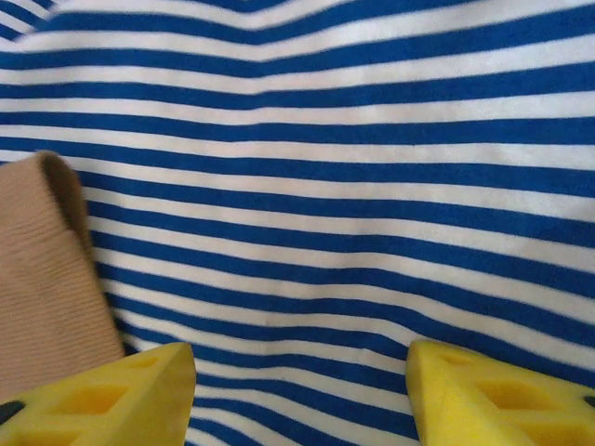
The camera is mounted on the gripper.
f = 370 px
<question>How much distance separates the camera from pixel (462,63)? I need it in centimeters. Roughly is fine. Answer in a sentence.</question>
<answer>In camera coordinates, pixel (462,63) has a depth of 8 cm.</answer>
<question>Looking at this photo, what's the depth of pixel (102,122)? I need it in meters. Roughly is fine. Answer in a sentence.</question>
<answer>The estimated depth of pixel (102,122) from the camera is 0.12 m.</answer>
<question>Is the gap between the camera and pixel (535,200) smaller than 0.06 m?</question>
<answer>No.</answer>
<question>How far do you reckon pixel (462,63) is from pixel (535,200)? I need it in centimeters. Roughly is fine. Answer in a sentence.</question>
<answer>Measured point to point, pixel (462,63) and pixel (535,200) are 4 cm apart.</answer>
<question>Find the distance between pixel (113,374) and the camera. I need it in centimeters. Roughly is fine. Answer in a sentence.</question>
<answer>The distance from the camera to pixel (113,374) is 7 cm.</answer>
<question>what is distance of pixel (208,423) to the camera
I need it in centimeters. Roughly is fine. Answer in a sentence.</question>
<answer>From the lens, pixel (208,423) is about 12 cm away.</answer>
